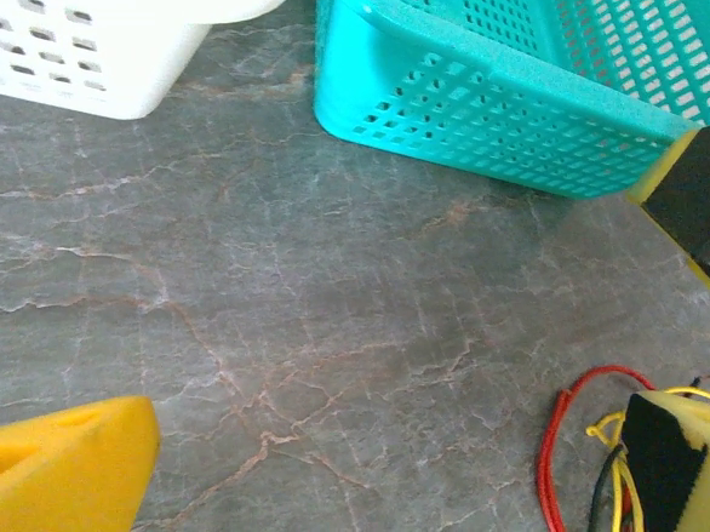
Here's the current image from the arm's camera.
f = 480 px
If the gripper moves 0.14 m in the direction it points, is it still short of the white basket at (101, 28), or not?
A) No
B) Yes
A

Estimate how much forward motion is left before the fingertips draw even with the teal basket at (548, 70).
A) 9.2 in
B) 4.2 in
B

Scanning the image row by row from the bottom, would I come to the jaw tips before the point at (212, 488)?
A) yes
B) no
B

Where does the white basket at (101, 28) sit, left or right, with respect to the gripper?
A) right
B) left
B

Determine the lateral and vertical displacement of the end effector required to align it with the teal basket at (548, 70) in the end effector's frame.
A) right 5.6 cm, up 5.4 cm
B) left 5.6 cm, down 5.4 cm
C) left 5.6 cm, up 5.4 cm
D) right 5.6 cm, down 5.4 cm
A

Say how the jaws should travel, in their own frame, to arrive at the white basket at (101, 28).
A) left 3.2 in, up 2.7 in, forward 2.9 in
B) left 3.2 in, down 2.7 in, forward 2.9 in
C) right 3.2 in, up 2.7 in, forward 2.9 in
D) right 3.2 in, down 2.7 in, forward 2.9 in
A

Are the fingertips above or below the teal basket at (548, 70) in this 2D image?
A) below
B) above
A

